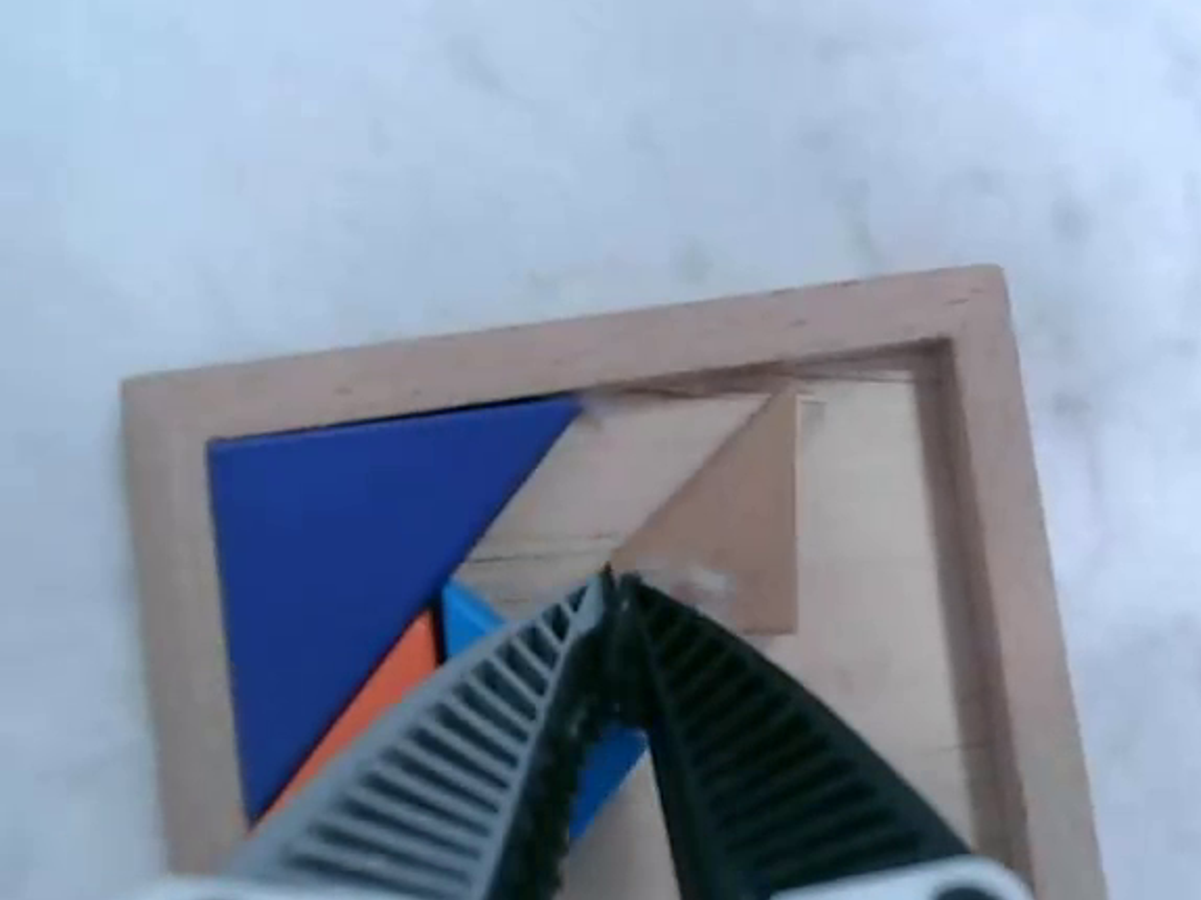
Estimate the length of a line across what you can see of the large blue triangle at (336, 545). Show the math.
Physical size ≈ 3.1 cm
Opposite edges: (213, 443), (418, 612)
Size in the image = sqrt((418 - 213)^2 + (612 - 443)^2) = 266 px
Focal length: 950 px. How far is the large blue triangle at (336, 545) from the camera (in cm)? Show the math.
Depth = focal length * physical size / size in the image = 950 * 3.1 / 266 = 11.1 cm
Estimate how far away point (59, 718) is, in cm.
11.6
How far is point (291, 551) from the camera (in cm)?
11.0
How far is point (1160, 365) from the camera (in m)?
0.129
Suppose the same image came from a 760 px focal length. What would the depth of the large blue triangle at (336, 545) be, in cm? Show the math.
Depth = focal length * physical size / size in the image = 760 * 3.1 / 266 = 8.9 cm
